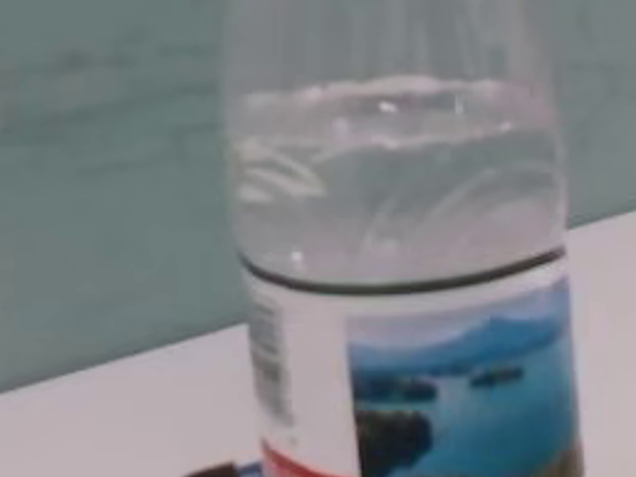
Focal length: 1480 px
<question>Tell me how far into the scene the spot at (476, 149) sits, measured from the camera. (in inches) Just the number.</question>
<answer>10.1</answer>
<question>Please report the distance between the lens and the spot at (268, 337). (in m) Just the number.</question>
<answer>0.273</answer>
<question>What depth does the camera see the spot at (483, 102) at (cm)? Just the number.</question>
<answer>25.8</answer>
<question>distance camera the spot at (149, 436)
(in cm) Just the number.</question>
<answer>51.5</answer>
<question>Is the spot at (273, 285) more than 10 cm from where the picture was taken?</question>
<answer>yes</answer>
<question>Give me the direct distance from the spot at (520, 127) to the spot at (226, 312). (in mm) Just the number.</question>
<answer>363</answer>
